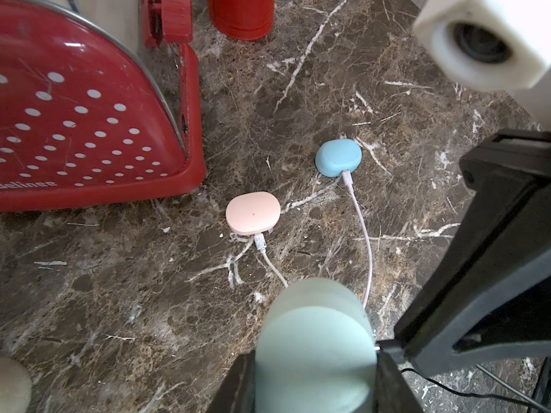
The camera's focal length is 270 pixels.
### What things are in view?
A pink case, a blue case, thin white cables, a pale green rounded object, a red item with white dots, and black gripper parts on a marbled surface.

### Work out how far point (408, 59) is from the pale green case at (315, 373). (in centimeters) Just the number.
48.5

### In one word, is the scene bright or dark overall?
Bright

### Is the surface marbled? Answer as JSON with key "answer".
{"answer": "yes"}

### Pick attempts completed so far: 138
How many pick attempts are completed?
138 pick attempts

